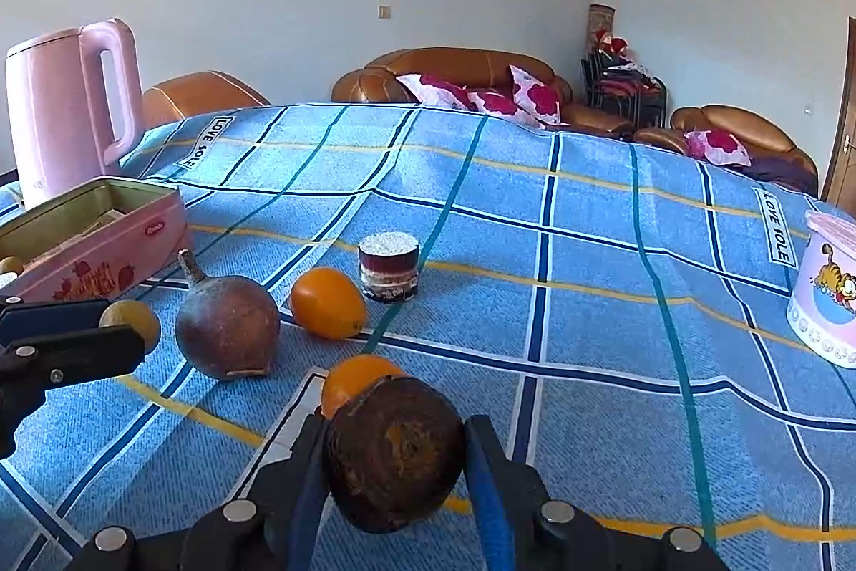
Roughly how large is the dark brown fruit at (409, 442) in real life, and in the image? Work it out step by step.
Real size ≈ 3.8 cm
Endpoints: (334, 498), (455, 409)
Size in pixels = √((455 − 334)² + (498 − 409)²) = 150 px
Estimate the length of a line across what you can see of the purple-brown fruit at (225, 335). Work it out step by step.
Real size ≈ 4.5 cm
Endpoints: (223, 380), (230, 275)
Size in pixels = √((230 − 223)² + (380 − 275)²) = 105 px
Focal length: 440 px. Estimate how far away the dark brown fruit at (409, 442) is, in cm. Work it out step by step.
Distance from the camera = focal length × real size / size in pixels = 440 × 3.8 / 150 = 11.1 cm
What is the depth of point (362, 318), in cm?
20.9
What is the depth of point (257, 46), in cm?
204.5
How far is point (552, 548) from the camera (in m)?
0.07
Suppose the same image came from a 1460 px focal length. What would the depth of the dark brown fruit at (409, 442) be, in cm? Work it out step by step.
Distance from the camera = focal length × real size / size in pixels = 1460 × 3.8 / 150 = 37.0 cm
